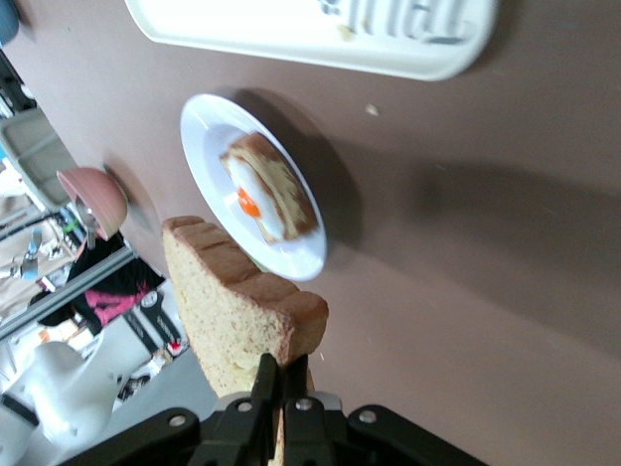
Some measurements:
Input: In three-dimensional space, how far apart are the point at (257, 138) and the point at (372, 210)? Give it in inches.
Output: Around 4.5 inches.
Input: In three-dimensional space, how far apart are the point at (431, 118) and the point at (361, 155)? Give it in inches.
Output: Around 2.9 inches.
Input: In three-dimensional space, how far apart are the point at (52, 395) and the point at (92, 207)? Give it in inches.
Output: Around 15.9 inches.
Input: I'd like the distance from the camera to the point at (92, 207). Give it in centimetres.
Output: About 87.8 centimetres from the camera.
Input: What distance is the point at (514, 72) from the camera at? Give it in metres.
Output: Maybe 0.194 metres.
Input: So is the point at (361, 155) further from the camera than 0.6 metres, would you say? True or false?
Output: false
